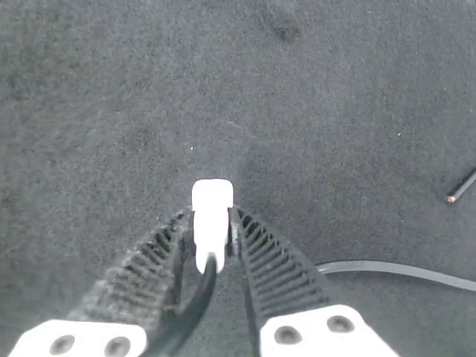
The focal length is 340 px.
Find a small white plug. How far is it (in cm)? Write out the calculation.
Pixel: (212, 209)
Edges: (193, 226), (228, 226)
Size in pixels = 228 - 193 = 35 px
Real size ≈ 1.3 cm
Distance = focal length * real size / size in pixels = 340 * 1.3 / 35 = 12.6 cm
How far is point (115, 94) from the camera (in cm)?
16.2
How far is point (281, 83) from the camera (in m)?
0.17
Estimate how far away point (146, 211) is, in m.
0.16
